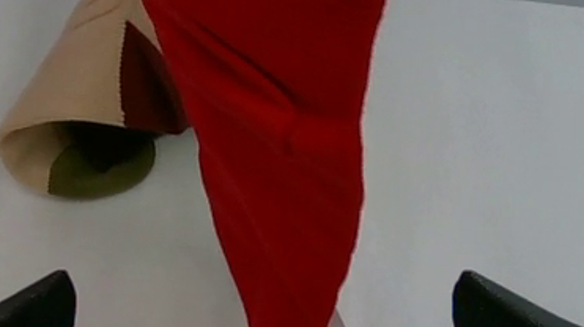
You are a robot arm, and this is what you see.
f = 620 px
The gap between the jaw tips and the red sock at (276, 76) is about 52 millimetres.
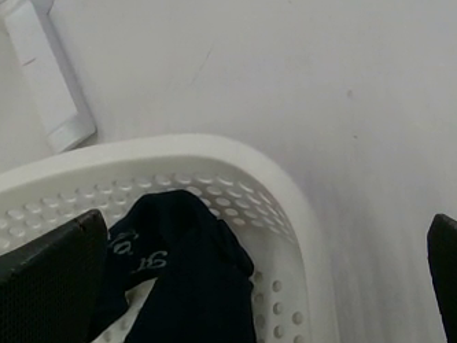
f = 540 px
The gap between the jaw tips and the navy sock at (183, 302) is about 110 millimetres.
